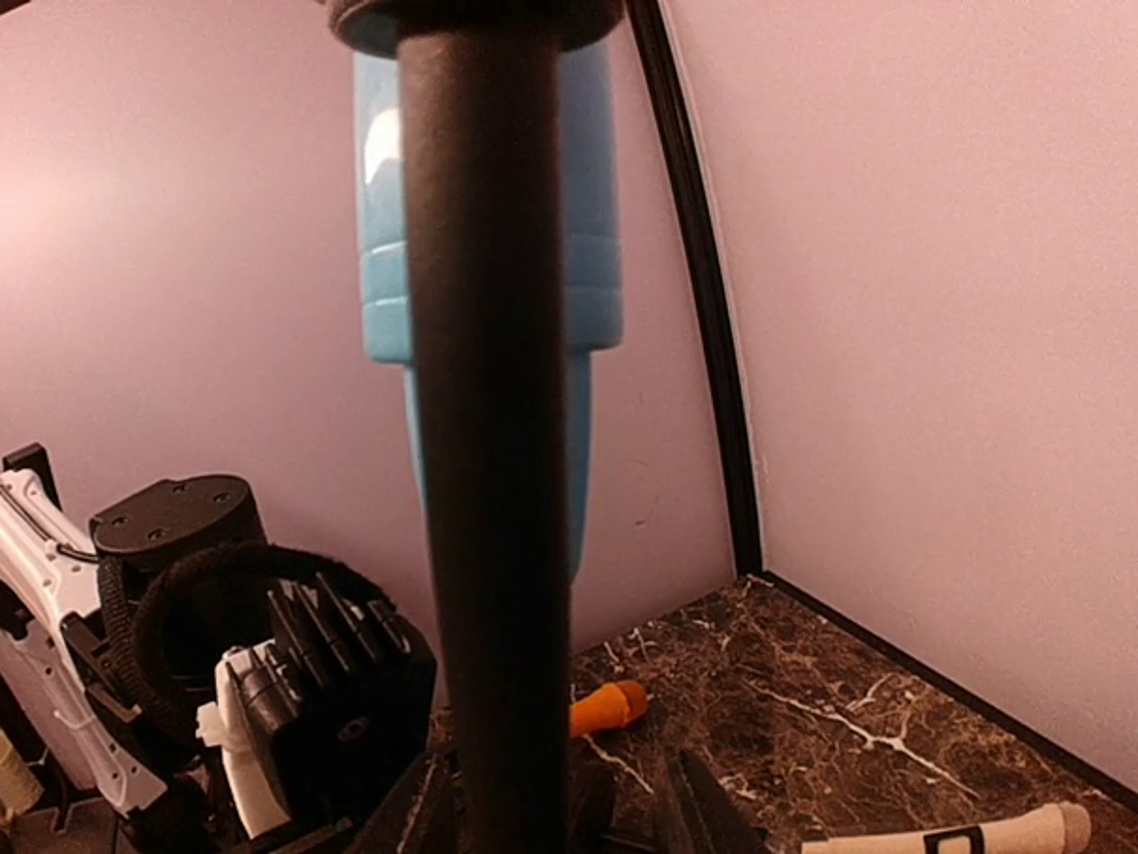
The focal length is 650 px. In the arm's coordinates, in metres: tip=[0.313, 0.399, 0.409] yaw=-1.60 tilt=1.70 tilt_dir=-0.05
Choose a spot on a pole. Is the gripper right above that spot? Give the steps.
Pole: at (499, 473)
Where the gripper would land: below the image
Gap right in the image: about 0.008 m
Gap up in the image: about -0.024 m (measured parallel to the ground, though from here the point appears above the landing spot)
Image right, in the arm's axes = (cos(yaw), sin(yaw)) = (cos(-1.60), sin(-1.60)) = (-0.029, -1.000)
Image up, in the arm's axes = (-sin(yaw), cos(yaw)) = (1.000, -0.029)
Move = gap right * image right + gap up * image up = 0.008 * (-0.029, -1.000) + (-0.024) * (1.000, -0.029) = (-0.024, -0.007) m
Goal = tip + move = (0.313, 0.399) + (-0.024, -0.007) = (0.289, 0.392) m
Length of the move = sqrt((-0.024)^2 + (-0.007)^2) = 0.025 m
Lined up (within 0.02 m)? 0.025 >= 0.02, so no
